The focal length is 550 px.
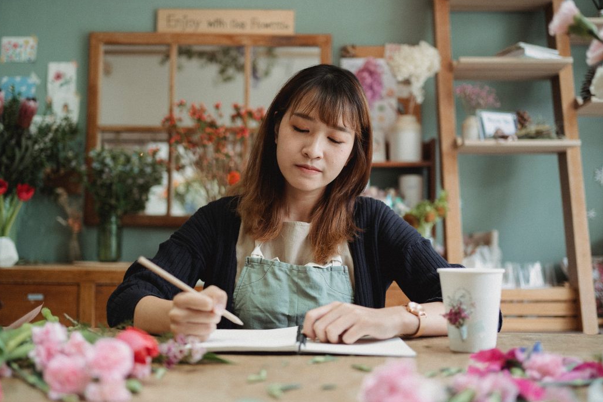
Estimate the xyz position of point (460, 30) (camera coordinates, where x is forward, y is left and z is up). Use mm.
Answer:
(3037, -881, 942)

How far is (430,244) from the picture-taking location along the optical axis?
1427mm

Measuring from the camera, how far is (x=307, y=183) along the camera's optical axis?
4.56 feet

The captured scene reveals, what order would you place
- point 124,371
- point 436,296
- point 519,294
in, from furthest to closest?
point 519,294 → point 436,296 → point 124,371

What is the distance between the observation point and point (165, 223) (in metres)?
2.95

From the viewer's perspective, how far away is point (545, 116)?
9.84ft

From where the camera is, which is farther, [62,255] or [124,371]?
[62,255]

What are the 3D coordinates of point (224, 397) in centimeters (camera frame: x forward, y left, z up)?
(61, 9, -22)

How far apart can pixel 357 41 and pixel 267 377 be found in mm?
2599

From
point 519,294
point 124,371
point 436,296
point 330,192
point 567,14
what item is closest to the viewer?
point 124,371

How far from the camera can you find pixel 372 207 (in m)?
1.53

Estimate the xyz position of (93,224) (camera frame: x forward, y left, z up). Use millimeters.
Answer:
(2956, 1142, -131)

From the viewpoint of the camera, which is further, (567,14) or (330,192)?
(330,192)

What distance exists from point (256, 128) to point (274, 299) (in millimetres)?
1631

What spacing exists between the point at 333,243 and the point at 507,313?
4.96 feet

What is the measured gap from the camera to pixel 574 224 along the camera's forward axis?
2.70 meters

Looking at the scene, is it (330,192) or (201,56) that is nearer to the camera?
(330,192)

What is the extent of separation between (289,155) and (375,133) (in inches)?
63.6

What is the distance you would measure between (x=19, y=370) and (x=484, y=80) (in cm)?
281

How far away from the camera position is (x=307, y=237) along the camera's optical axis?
4.86 ft

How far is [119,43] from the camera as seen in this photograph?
2.98 meters

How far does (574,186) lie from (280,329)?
7.20ft

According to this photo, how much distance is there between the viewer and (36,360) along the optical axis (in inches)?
25.9
